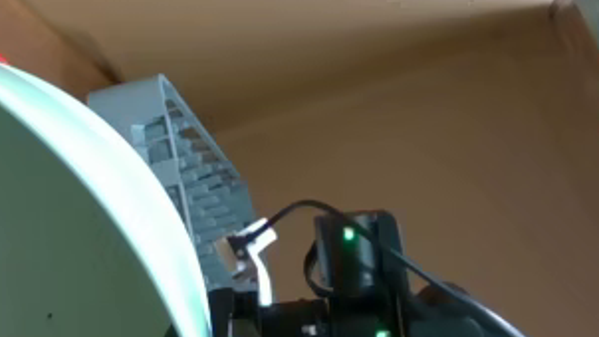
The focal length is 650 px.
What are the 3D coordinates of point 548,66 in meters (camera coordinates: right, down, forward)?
(0.444, -0.187, 1.213)

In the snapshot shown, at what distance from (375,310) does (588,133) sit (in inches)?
31.12

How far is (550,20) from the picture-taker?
1.23 m

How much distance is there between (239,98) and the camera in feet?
3.81

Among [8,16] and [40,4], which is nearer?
[8,16]

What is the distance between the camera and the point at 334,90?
123.3 centimetres

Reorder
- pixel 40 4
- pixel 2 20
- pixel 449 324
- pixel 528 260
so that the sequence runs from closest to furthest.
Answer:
pixel 449 324
pixel 2 20
pixel 40 4
pixel 528 260

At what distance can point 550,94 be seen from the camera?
3.946 feet

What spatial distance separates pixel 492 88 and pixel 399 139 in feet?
0.63

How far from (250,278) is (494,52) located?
83.4cm

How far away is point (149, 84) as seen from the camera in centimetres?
79.5

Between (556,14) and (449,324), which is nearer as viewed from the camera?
(449,324)

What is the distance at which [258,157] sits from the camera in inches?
49.37

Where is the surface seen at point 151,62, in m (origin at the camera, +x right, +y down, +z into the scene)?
(-0.218, -0.156, 0.921)

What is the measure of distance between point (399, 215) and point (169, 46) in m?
0.53

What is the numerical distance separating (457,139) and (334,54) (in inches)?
11.29

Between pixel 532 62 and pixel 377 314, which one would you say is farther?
pixel 532 62

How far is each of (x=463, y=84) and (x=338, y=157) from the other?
266 millimetres

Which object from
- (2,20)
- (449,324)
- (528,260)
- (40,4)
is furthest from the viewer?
(528,260)

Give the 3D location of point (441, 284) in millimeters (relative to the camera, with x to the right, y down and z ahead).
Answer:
(111, 92, 542)

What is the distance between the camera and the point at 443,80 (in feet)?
4.05

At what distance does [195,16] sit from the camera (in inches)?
32.96

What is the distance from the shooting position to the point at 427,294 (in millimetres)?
543
